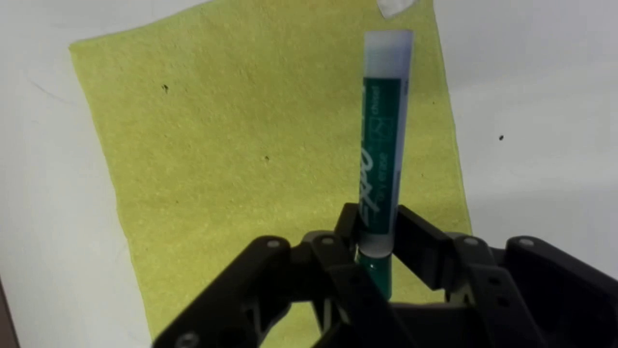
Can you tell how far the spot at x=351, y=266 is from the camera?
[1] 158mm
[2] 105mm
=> 2
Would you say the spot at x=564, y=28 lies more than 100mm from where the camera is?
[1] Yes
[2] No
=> 1
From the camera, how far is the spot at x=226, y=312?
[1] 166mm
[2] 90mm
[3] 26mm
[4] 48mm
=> 2
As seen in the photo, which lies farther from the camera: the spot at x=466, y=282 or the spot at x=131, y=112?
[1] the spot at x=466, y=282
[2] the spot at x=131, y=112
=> 2
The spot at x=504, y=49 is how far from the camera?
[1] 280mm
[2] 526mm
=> 1
